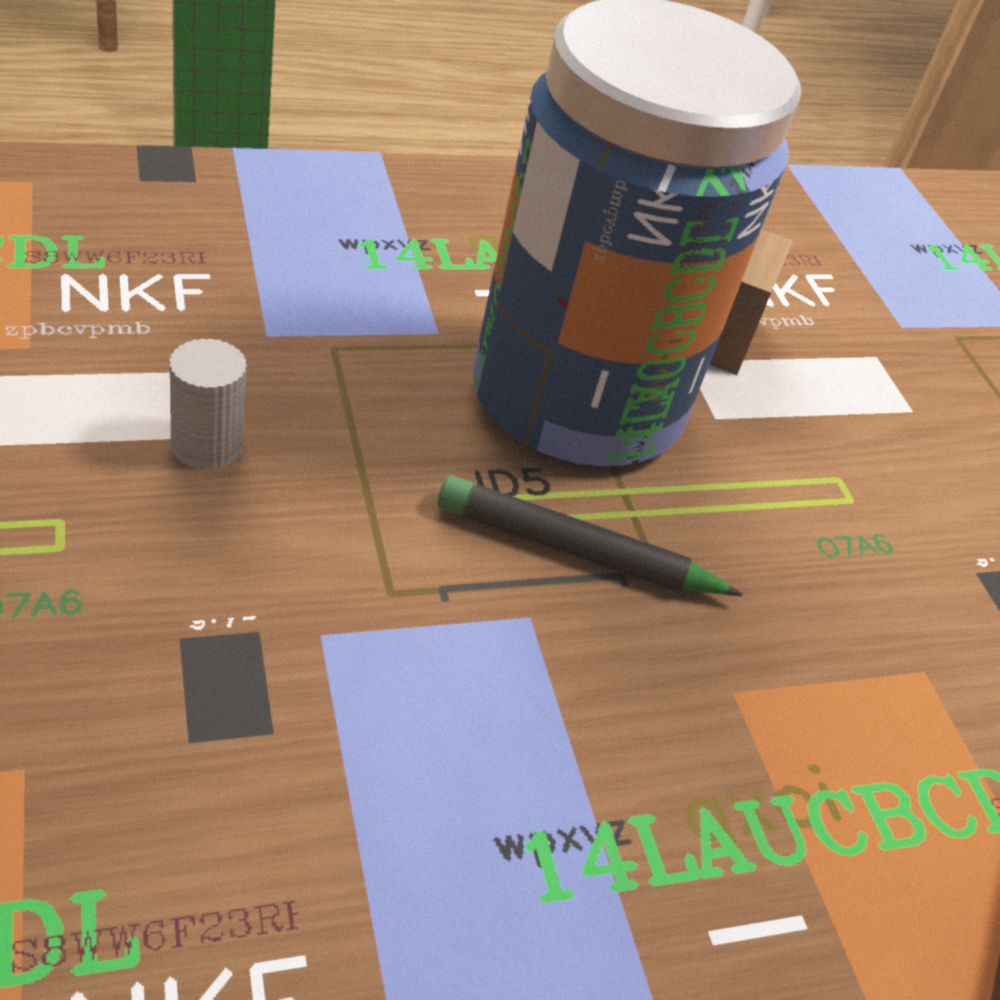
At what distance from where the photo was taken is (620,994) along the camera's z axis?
0.28 m

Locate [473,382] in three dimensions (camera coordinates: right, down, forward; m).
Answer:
(-0.009, -0.038, 0.403)

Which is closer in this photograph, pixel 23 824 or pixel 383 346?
pixel 23 824

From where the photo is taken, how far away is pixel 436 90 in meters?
1.92

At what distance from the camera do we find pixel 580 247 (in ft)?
1.10

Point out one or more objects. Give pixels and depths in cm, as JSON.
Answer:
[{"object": "pen", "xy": [578, 537], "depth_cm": 35.9}]

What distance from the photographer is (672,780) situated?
31.8 cm

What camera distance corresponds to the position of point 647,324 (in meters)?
0.35

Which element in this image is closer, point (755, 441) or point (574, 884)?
point (574, 884)

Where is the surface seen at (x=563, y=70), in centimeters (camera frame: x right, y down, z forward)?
(1.6, -11.0, 31.9)

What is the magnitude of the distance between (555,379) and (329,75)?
166.7cm

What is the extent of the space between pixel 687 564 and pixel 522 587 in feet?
0.16

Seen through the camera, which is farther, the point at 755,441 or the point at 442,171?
the point at 442,171

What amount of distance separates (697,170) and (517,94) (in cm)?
173.1

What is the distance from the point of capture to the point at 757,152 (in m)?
0.32

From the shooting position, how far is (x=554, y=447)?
0.38m

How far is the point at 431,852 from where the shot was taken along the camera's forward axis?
29.2 cm
